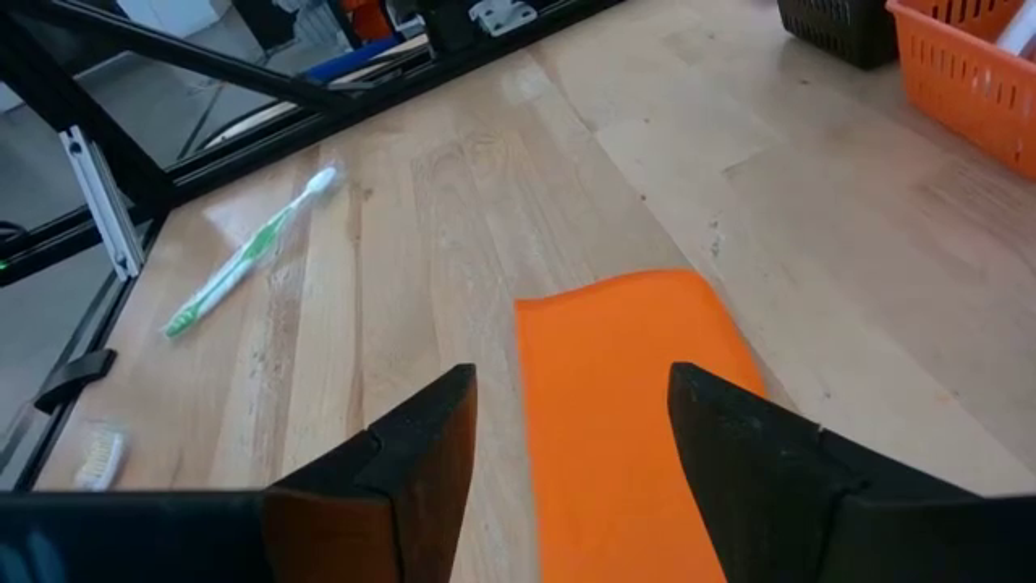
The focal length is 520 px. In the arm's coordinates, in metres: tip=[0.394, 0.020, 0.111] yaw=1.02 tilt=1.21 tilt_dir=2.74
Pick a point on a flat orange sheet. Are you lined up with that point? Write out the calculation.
Flat orange sheet: pixel (630, 404)
Spot straight below the gripper: (665, 564)
Error right in the image ≈ -0.002 m
Error up in the image ≈ 0.064 m
Image right, in the arm's axes = (cos(yaw), sin(yaw)) = (cos(1.02), sin(1.02)) = (0.523, 0.852)
Image up, in the arm's axes = (-sin(yaw), cos(yaw)) = (-0.852, 0.523)
Move = error right × image right + error up × image up = -0.002 × (0.523, 0.852) + 0.064 × (-0.852, 0.523) = (-0.056, 0.032) m
Goal = tip + move = (0.394, 0.020) + (-0.056, 0.032) = (0.338, 0.052) m
Distance to move = √((-0.056)² + 0.032²) = 0.064 m
Lined up (within 0.02 m)? 0.064 ≥ 0.02, so no
